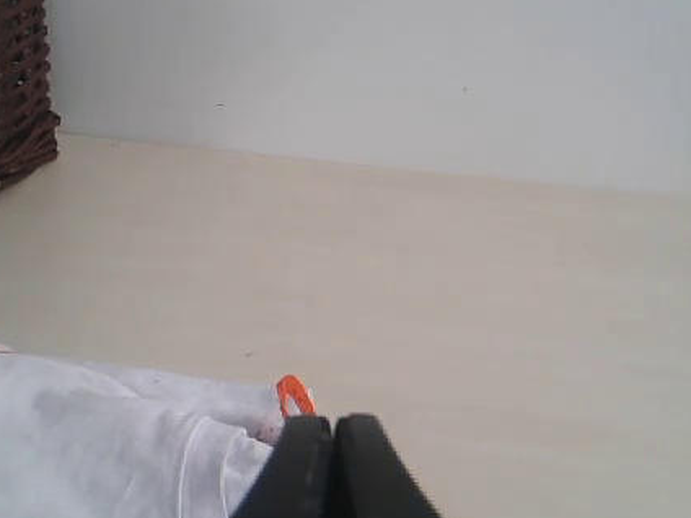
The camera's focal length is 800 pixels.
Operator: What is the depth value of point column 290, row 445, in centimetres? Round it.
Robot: 10 cm.
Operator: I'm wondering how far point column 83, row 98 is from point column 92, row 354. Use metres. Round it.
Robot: 0.34 m.
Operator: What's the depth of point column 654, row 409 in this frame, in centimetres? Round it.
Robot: 46 cm.
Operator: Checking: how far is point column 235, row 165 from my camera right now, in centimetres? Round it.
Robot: 70 cm.
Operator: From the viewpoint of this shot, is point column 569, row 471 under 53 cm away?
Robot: Yes.
